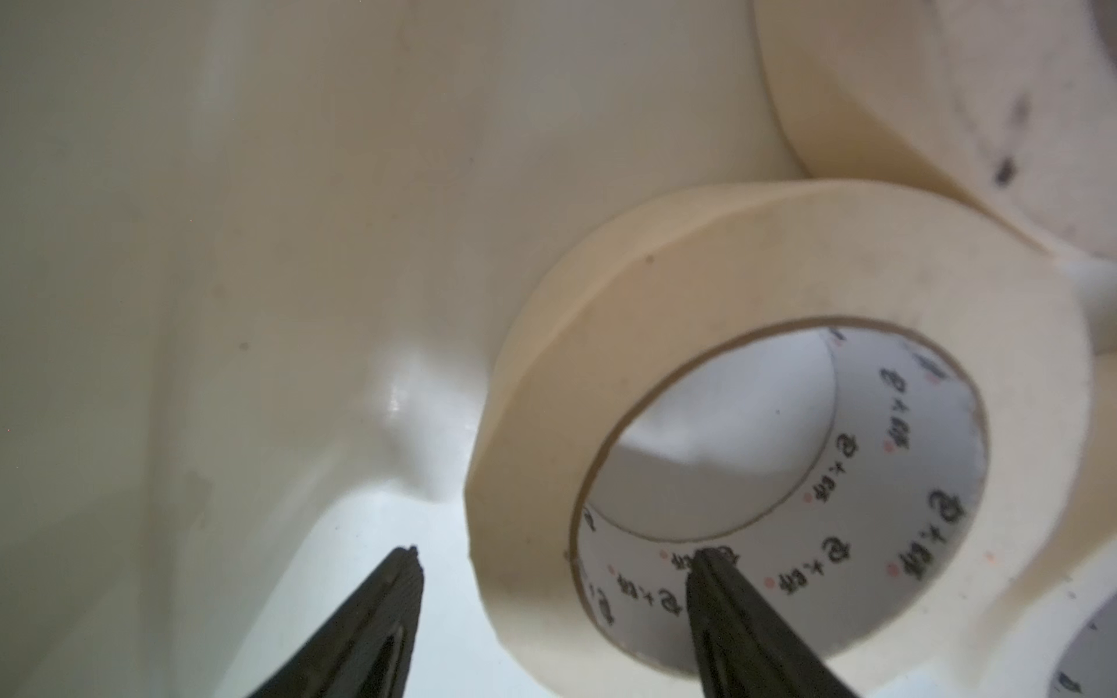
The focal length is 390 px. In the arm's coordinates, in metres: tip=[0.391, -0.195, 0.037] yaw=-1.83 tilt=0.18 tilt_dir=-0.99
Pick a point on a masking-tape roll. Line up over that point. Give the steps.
Masking-tape roll: at (948, 311)
Spot straight below the gripper: (557, 567)
Offset right in the picture ≈ 0.062 m
Offset up in the picture ≈ 0.063 m
Picture right, in the arm's axes = (cos(yaw), sin(yaw)) = (cos(-1.83), sin(-1.83)) = (-0.256, -0.967)
Picture up, in the arm's axes = (-sin(yaw), cos(yaw)) = (0.967, -0.256)
Move = offset right · picture right + offset up · picture up = 0.062 · (-0.256, -0.967) + 0.063 · (0.967, -0.256) = (0.045, -0.076) m
New position = tip + move = (0.391, -0.195) + (0.045, -0.076) = (0.436, -0.271) m
Distance to move = √(0.045² + (-0.076)²) = 0.088 m
Already lined up (within 0.02 m)? 0.088 ≥ 0.02, so no
